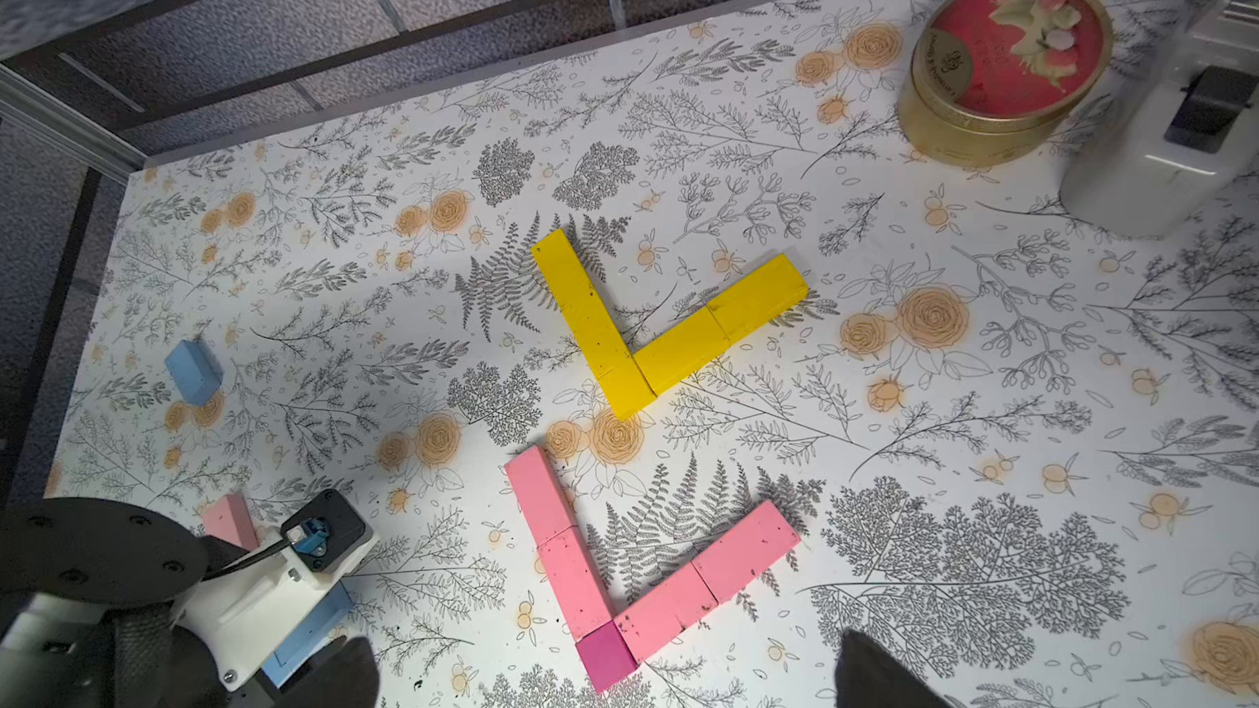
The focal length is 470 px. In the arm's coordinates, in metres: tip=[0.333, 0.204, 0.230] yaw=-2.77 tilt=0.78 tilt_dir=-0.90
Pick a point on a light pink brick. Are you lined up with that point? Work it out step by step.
Light pink brick: pixel (574, 575)
Where the gripper would land if lowered vertically: (698, 581)
Gap right in the image: about -0.080 m
Gap up in the image: about 0.000 m
Image right, in the arm's axes = (cos(yaw), sin(yaw)) = (cos(-2.77), sin(-2.77)) = (-0.932, -0.363)
Image up, in the arm's axes = (-sin(yaw), cos(yaw)) = (0.363, -0.932)
Move = gap right * image right + gap up * image up = -0.080 * (-0.932, -0.363) + 0.000 * (0.363, -0.932) = (0.075, 0.029) m
New position = tip + move = (0.333, 0.204) + (0.075, 0.029) = (0.408, 0.233) m
Length of the move = sqrt(0.075^2 + 0.029^2) = 0.080 m
Lined up (within 0.02 m)? 0.080 >= 0.02, so no
